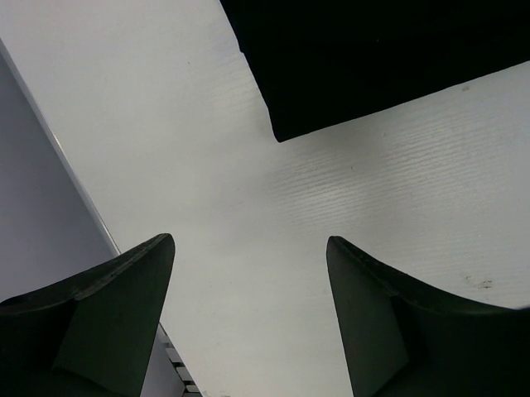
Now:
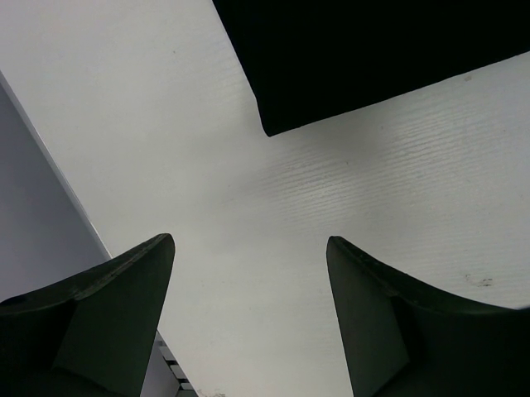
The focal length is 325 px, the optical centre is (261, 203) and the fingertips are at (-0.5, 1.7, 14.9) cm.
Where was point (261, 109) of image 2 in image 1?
[272, 117]
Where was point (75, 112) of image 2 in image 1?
[89, 116]
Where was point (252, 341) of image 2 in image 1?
[258, 342]
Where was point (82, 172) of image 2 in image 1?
[94, 174]
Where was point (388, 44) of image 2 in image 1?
[391, 56]
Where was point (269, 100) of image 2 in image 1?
[280, 109]
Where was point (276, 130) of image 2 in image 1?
[286, 136]
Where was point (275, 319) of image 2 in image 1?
[280, 321]
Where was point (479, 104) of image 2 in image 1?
[477, 112]
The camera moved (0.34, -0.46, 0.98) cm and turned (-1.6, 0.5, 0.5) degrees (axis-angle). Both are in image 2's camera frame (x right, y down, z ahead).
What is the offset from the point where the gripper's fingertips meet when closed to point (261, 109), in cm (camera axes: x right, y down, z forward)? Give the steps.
In image 1: (272, 117)
Lens distortion: small
Corrected for the turn = (272, 117) rotated by (1.6, -0.5, -0.5) degrees = (268, 107)
Shift in x = 268 - 261 = 7 px, too small to triangulate
Depth: about 19.9 cm
Right of the camera = (x - centre x) * depth / focal length = (261 - 261) * 19.9 / 325 = 0.0 cm
Down from the camera = (y - centre y) * depth / focal length = (109 - 203) * 19.9 / 325 = -5.8 cm
Offset = (right, down, depth) - fingertips = (0.0, -5.8, 19.9) - (-0.5, 1.7, 14.9) = (0.5, -7.5, 5.0) cm
Between the fingers? no
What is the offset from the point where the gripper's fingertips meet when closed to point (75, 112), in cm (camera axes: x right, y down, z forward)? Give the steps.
In image 1: (89, 116)
Lens distortion: small
Corrected for the turn = (89, 116) rotated by (1.6, -0.5, -0.5) degrees = (83, 107)
Shift in x = 83 - 75 = 8 px, too small to triangulate
Depth: about 23.8 cm
Right of the camera: about -13.8 cm
Down from the camera: about -6.8 cm
Offset = (right, down, depth) - fingertips = (-13.8, -6.8, 23.8) - (-0.5, 1.7, 14.9) = (-13.3, -8.5, 8.9) cm
Between the fingers? no
